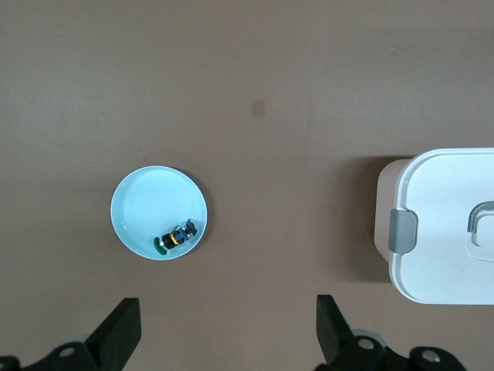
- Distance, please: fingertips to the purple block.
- not in view
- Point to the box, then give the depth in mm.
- 455,232, 437 mm
